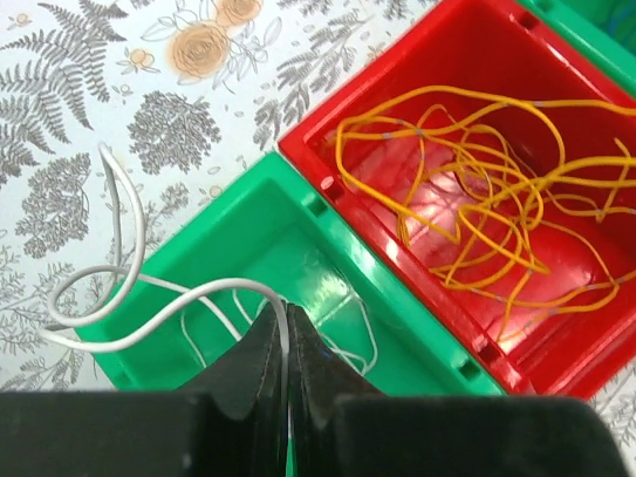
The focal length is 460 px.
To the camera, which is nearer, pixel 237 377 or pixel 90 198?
pixel 237 377

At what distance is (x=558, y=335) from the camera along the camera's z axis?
0.781 feet

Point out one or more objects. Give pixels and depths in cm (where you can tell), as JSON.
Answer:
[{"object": "red bin", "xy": [476, 43], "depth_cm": 22.6}, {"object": "white cable", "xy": [132, 278]}]

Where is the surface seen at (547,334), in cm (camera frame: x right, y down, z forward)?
(12.3, 5.1, 25.0)

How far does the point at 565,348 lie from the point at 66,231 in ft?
0.967

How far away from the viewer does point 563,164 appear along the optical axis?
21.6cm

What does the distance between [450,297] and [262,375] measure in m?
0.118

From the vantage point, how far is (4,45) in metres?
0.323

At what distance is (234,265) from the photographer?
0.251 m

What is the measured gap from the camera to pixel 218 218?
199 mm

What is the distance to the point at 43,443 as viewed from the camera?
0.098 feet

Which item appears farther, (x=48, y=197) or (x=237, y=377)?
(x=48, y=197)

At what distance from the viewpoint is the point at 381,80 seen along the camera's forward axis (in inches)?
8.19

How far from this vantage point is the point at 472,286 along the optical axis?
0.256m

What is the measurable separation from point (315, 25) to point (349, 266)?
0.186 m

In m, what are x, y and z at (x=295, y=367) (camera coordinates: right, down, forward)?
(-0.004, 0.026, 0.091)

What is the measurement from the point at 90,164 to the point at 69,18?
4.52 inches

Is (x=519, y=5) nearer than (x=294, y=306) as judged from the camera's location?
No
